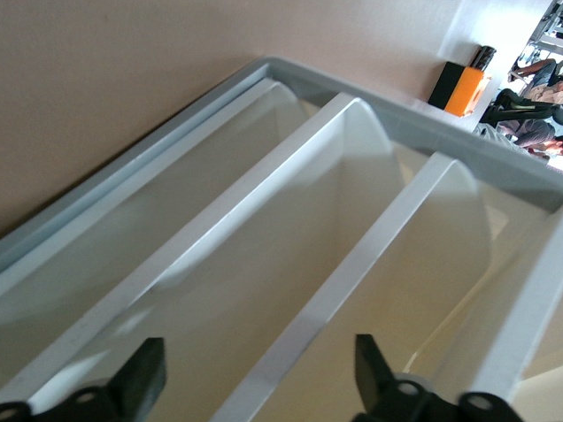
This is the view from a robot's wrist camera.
Please tell me the depth of the surface at [33, 132] as seen from the camera. A rough figure will do.
~17 cm
What's the camera's distance to the surface at [413, 21]? A rough figure will do.
~40 cm
Compare the surface at [119, 342] with the surface at [484, 250]: which one is closer to the camera?
the surface at [119, 342]
Please tell me the depth of the surface at [401, 51] as seen from the camera. A rough figure will do.
~42 cm
Taking 24 cm as the threshold, is the surface at [478, 359] beyond it from the camera? Write 1 for yes and 0 for no.
0
Determine whether the surface at [222, 17] is located at a distance greater than 50 cm from the camera. Write 1 for yes and 0 for no.
0
dist the surface at [478, 359] to the surface at [401, 51]? A rough figure will do.
~39 cm
